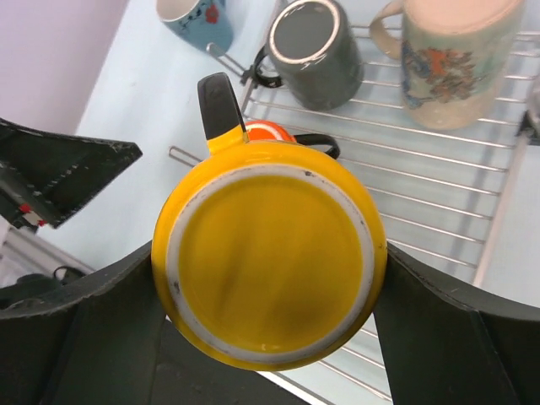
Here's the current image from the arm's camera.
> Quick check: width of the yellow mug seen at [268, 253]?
7.7 cm
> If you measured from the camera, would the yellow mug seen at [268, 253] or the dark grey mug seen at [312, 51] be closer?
the yellow mug
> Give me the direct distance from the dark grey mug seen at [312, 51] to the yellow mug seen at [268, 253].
25.6 cm
